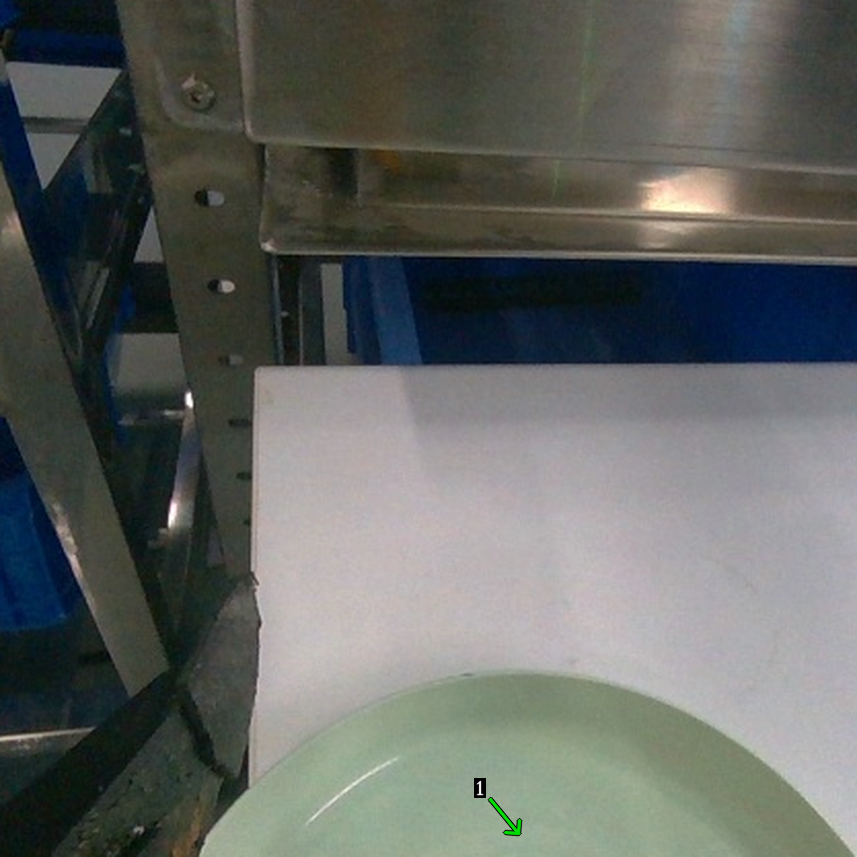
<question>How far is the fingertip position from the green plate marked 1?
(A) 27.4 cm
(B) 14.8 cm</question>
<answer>B</answer>
